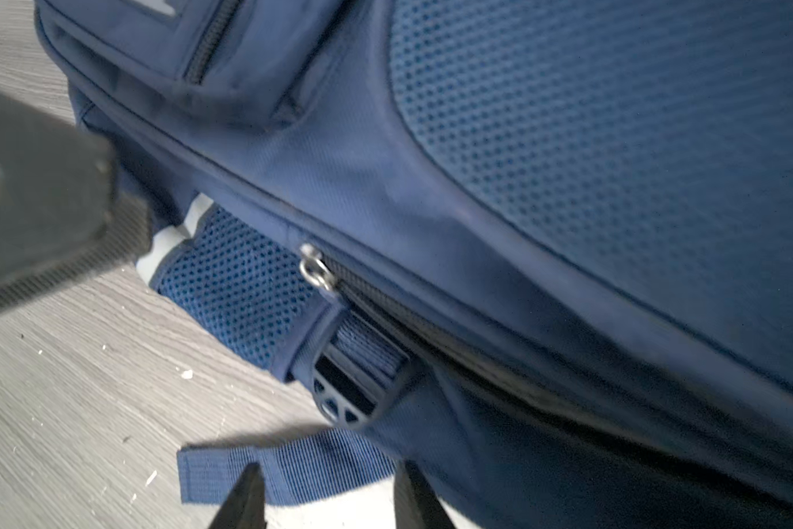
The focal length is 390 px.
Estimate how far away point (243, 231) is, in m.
0.143
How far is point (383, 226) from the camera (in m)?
0.100
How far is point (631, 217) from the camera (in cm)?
7.1
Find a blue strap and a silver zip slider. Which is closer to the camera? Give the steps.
Blue strap: at (282, 471), depth ≈ 17.0 cm
Silver zip slider: at (317, 269), depth ≈ 11.5 cm
Comparison: 11.5 < 17.0
Closer: silver zip slider
